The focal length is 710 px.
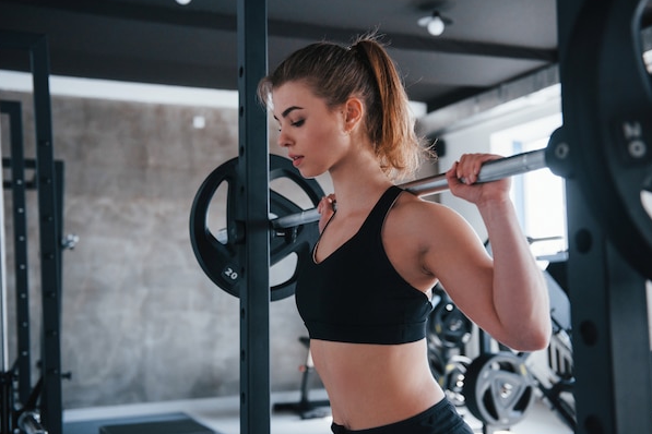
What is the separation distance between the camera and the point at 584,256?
71 centimetres

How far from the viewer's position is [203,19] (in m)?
5.09

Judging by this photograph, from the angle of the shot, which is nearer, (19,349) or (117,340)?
(19,349)

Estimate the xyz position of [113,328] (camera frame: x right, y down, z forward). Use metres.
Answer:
(-2.02, 1.06, 6.78)

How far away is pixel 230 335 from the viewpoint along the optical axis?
23.6ft

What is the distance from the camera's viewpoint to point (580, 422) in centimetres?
72

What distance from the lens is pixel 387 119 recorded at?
1426 millimetres

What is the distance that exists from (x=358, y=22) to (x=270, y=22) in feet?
2.14

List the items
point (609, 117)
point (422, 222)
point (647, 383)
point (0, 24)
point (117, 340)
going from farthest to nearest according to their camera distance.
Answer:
point (117, 340)
point (0, 24)
point (422, 222)
point (647, 383)
point (609, 117)

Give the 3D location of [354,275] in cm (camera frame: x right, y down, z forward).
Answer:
(5, 10, 124)

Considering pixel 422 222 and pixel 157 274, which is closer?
pixel 422 222

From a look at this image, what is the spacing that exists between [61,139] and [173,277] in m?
1.68

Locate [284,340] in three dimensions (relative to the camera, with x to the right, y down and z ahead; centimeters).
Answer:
(-43, 128, 735)

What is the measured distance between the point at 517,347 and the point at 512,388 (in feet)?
11.8

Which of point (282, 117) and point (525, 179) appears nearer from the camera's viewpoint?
point (282, 117)

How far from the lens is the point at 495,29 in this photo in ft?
18.0

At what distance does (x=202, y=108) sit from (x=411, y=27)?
2673mm

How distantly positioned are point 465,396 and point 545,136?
3.41m

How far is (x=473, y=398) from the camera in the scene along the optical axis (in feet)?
13.9

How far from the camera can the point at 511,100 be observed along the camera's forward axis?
6.48 m

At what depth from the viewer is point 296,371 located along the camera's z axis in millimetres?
7377

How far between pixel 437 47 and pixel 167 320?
362 centimetres

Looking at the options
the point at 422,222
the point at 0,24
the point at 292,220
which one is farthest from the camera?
the point at 0,24
